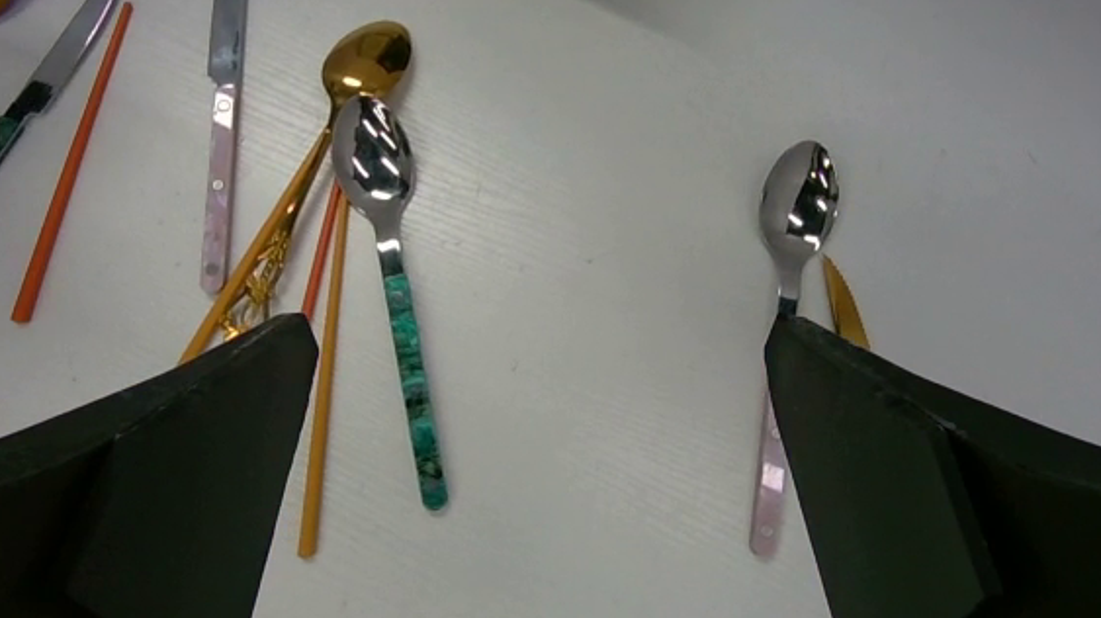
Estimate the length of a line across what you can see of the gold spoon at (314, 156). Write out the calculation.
True size ≈ 19.1 cm
Edges: (220, 327), (390, 21)
Apparent size = √((390 - 220)² + (327 - 21)²) = 350 px
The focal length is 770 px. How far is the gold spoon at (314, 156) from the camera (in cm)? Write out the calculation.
Depth = focal length · true size / apparent size = 770 · 19.1 / 350 = 42.0 cm
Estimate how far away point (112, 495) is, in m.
0.08
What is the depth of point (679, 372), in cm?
39.3
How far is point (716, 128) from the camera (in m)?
0.44
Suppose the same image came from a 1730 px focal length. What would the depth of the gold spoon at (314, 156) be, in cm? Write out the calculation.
Depth = focal length · true size / apparent size = 1730 · 19.1 / 350 = 94.4 cm
